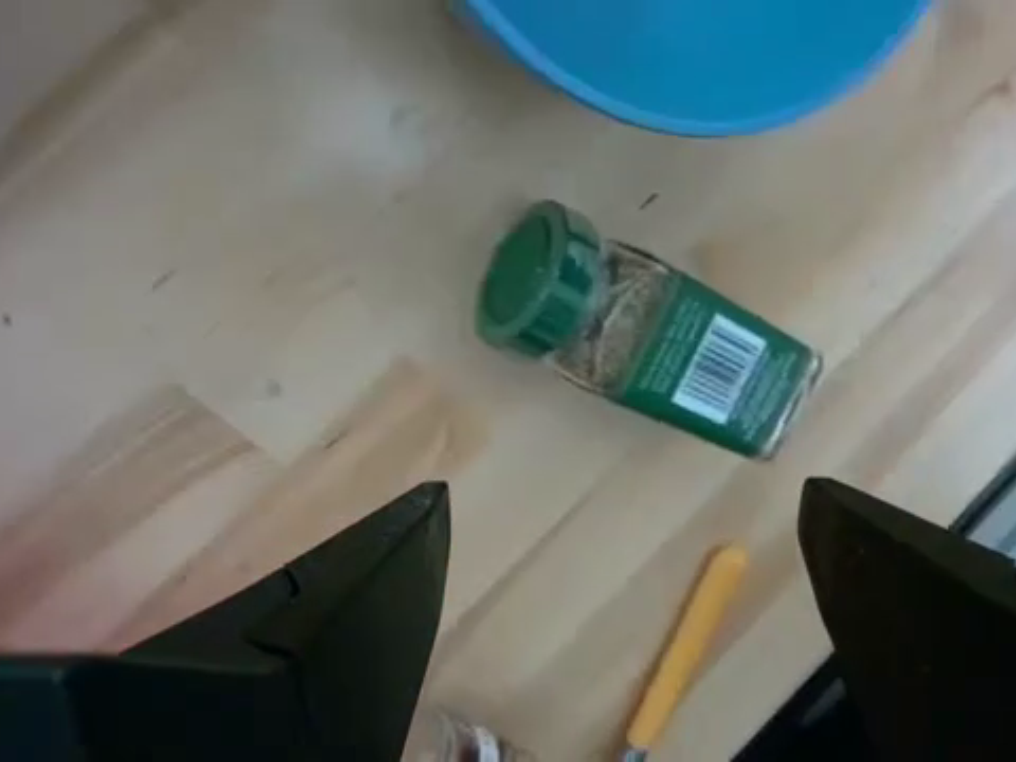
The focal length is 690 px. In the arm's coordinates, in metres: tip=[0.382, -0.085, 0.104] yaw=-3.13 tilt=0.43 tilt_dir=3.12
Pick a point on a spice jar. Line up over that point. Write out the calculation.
Spice jar: pixel (589, 305)
Spot straight below the gripper: (439, 325)
Gap right in the image ≈ 0.032 m
Gap up in the image ≈ 0.012 m
Image right, in the arm's axes = (cos(yaw), sin(yaw)) = (cos(-3.13), sin(-3.13)) = (-1.000, -0.012)
Image up, in the arm's axes = (-sin(yaw), cos(yaw)) = (0.012, -1.000)
Move = gap right * image right + gap up * image up = 0.032 * (-1.000, -0.012) + 0.012 * (0.012, -1.000) = (-0.032, -0.012) m
Target = tip + move = (0.382, -0.085) + (-0.032, -0.012) = (0.350, -0.097) m
Distance to move = sqrt((-0.032)^2 + (-0.012)^2) = 0.034 m
Lined up to begin with (within 0.02 m)? 0.034 >= 0.02, so no
